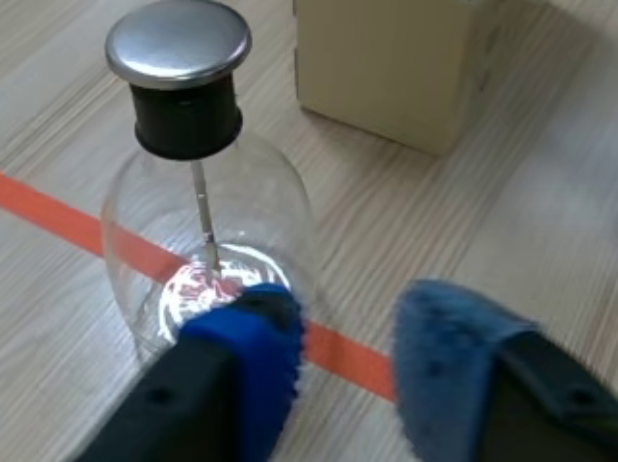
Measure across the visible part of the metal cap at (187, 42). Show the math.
Physical size ≈ 4.8 cm
Edges: (106, 53), (249, 35)
Apparent size = √((249 - 106)² + (53 - 35)²) = 144 px
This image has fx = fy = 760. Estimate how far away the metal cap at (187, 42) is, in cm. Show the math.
Distance = focal length × physical size / apparent size = 760 × 4.8 / 144 = 25.3 cm
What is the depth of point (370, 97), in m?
0.423
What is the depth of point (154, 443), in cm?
9.4
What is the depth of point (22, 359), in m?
0.363
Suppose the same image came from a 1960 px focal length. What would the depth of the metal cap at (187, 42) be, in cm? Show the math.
Distance = focal length × physical size / apparent size = 1960 × 4.8 / 144 = 65.3 cm
